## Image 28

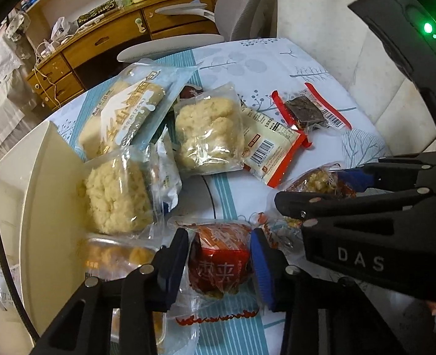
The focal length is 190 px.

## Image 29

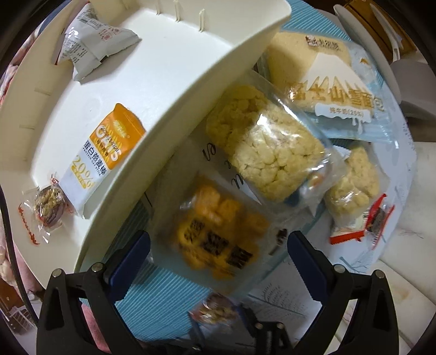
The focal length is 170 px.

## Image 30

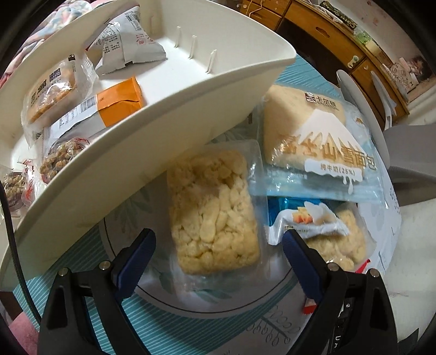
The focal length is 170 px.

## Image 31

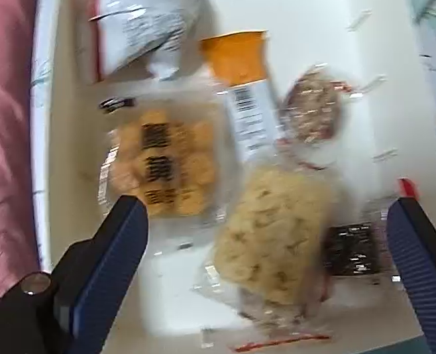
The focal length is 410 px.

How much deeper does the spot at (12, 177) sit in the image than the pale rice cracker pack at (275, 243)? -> Approximately 8.8 inches
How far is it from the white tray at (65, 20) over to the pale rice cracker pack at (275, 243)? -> Approximately 7.7 inches
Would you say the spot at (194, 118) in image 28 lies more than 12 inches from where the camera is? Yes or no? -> No
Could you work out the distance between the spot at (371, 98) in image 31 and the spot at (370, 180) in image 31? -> Approximately 2.7 inches
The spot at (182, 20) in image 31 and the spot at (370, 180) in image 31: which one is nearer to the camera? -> The spot at (182, 20) in image 31
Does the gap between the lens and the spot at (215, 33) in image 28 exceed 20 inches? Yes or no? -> Yes
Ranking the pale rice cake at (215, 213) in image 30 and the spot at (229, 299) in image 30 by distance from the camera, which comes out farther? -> The spot at (229, 299) in image 30
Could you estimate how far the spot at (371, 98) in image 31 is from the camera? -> Approximately 12.6 inches
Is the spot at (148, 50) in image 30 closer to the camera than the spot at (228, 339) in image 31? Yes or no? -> Yes
